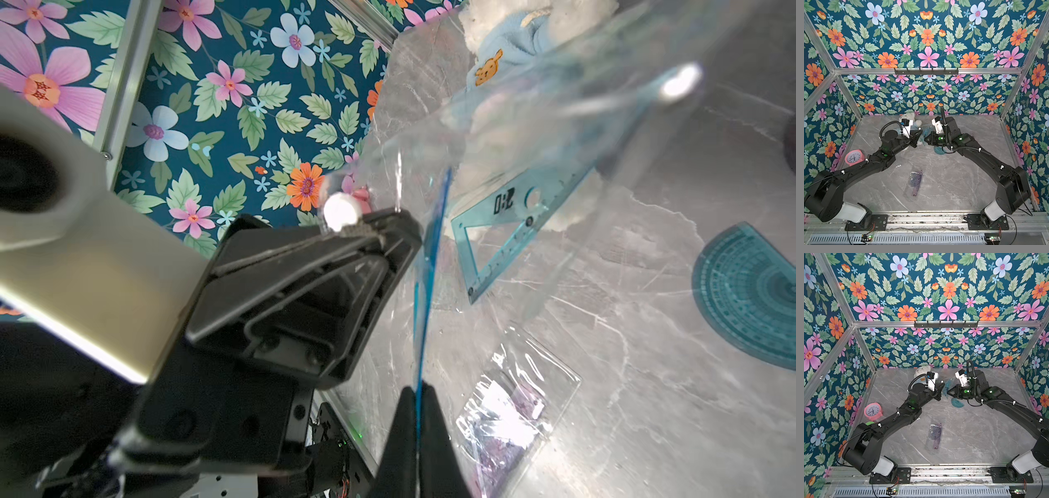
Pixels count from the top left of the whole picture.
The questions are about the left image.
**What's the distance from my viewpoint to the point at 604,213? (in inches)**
10.9 inches

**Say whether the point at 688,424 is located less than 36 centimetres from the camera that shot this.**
yep

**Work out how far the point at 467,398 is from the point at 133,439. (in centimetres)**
32.8 centimetres

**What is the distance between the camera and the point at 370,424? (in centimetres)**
45.6 centimetres

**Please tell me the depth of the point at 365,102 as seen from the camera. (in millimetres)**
701 millimetres

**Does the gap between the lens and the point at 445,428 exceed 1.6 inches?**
yep

